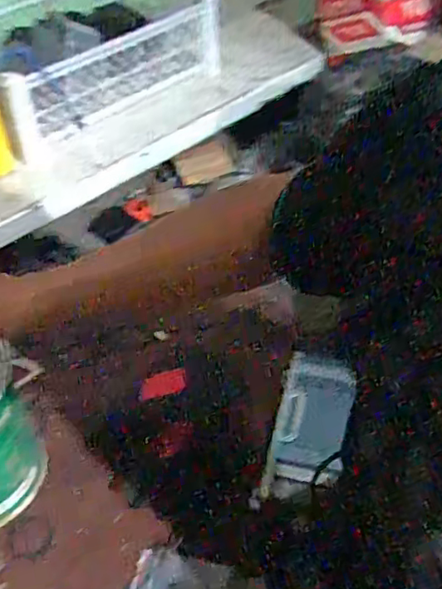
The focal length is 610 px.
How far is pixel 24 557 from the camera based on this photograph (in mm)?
640

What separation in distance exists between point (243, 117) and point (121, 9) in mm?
403

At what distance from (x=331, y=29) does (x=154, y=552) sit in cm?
94.0

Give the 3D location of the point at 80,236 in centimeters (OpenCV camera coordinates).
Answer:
(-25.3, -10.2, 109.2)

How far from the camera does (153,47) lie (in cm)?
104.8

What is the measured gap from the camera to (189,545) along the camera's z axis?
2.115ft

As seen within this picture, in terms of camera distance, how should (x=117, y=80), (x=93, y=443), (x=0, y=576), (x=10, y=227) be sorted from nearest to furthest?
(x=0, y=576) → (x=93, y=443) → (x=10, y=227) → (x=117, y=80)

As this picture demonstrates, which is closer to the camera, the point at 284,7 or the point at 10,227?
the point at 10,227

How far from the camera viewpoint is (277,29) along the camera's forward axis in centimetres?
139.3

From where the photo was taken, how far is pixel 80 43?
1016 millimetres

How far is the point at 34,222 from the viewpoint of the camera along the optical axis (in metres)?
0.91

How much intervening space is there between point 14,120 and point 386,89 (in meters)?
0.57

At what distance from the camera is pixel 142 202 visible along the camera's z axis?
3.668 ft

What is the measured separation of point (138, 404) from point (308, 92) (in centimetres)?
73.0

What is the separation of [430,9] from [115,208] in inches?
25.53

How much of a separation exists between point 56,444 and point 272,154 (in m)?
0.74

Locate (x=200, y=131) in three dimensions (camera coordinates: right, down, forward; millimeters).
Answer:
(-36, -276, 1074)

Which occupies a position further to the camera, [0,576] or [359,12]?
[359,12]

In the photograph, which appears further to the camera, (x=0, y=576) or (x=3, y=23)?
(x=3, y=23)

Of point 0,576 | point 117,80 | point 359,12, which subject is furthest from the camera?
point 359,12

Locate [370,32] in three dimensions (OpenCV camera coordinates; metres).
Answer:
(0.267, -0.464, 1.154)

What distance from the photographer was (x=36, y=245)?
1.03m

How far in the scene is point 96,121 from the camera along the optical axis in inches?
41.47
